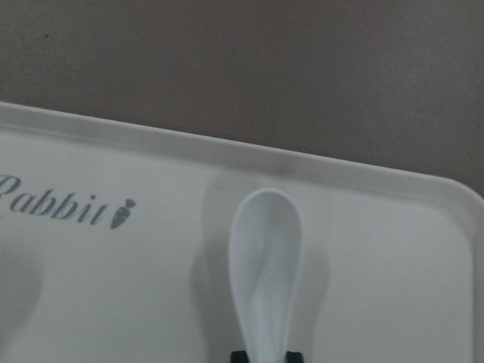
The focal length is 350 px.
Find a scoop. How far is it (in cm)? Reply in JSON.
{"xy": [265, 245], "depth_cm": 16.9}
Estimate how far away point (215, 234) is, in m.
0.182
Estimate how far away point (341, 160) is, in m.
0.189
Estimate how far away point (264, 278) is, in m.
0.163
